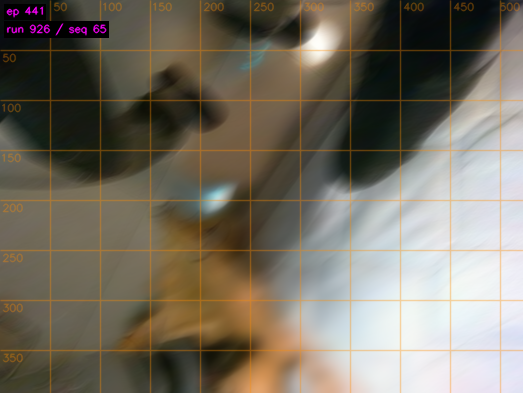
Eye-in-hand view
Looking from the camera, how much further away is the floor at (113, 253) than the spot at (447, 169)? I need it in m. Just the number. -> 0.755
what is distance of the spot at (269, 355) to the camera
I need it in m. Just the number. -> 0.378
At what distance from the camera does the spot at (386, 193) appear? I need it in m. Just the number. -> 0.323
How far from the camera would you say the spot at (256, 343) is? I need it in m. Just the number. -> 0.390
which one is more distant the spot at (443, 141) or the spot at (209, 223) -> spot at (209, 223)
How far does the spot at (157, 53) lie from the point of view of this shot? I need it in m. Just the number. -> 0.807
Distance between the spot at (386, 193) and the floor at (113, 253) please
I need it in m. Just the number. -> 0.953
